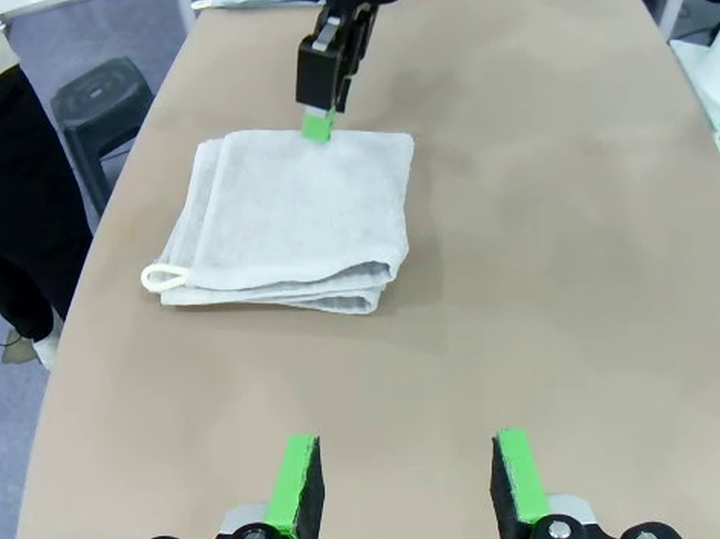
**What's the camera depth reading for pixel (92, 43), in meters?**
about 2.328 meters

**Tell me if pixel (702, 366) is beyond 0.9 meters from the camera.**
no

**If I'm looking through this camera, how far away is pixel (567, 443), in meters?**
about 0.336 meters

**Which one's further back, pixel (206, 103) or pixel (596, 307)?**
pixel (206, 103)

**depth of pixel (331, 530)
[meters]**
about 0.317 meters

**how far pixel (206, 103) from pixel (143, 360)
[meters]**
about 0.290 meters

